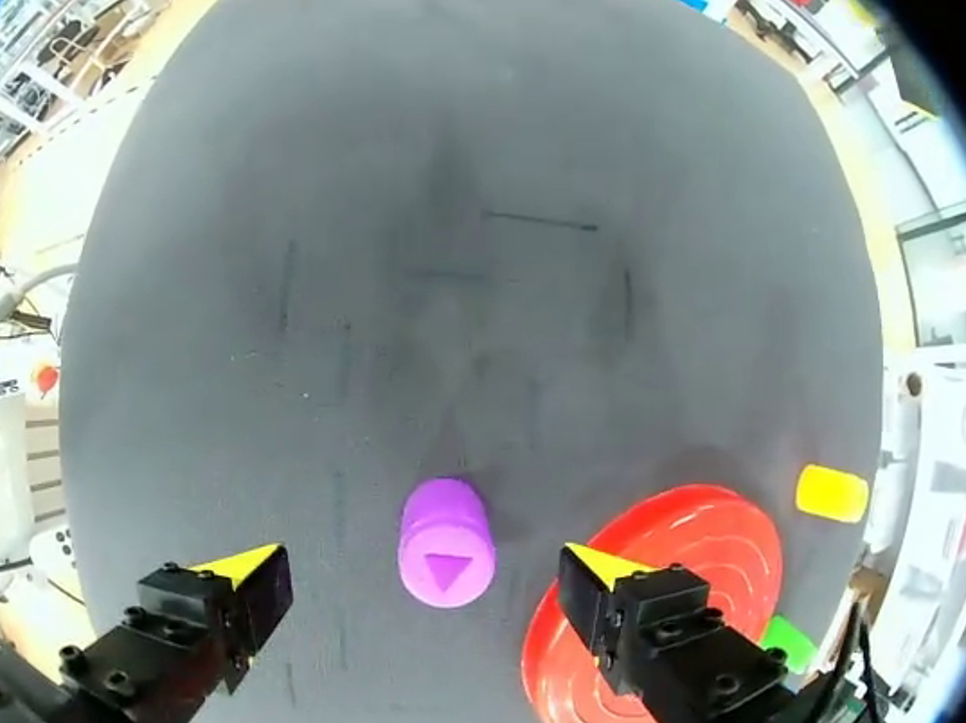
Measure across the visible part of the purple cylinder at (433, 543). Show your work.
Physical size ≈ 2.7 cm
Opposite edges: (400, 543), (491, 543)
Size in pixels = 491 - 400 = 91 px
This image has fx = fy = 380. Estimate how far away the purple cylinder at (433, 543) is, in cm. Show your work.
Depth = focal length * physical size / size in pixels = 380 * 2.7 / 91 = 11.3 cm
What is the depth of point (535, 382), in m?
0.157
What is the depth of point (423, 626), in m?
0.166
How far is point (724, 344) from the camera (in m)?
0.152
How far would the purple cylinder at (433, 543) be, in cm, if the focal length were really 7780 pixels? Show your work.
Depth = focal length * physical size / size in pixels = 7780 * 2.7 / 91 = 230.8 cm
